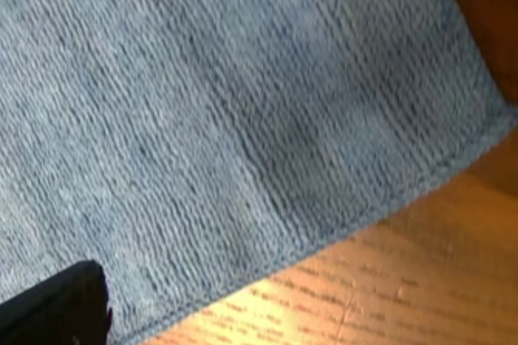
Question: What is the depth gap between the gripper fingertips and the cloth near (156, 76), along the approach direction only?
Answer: Approximately 5.8 cm.

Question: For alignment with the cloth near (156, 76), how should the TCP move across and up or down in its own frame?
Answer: 4.4 cm to the left, then 2.6 cm up.

